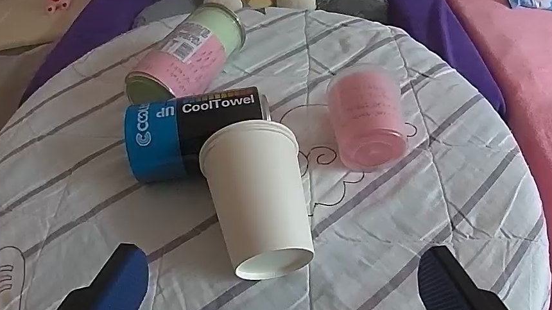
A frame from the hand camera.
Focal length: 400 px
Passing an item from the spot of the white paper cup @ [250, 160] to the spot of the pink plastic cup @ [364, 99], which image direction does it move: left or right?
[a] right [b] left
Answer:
a
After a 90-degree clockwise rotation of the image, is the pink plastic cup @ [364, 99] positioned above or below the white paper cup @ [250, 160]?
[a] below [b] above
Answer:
a
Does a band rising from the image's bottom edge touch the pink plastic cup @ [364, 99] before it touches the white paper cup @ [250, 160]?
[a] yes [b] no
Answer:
b
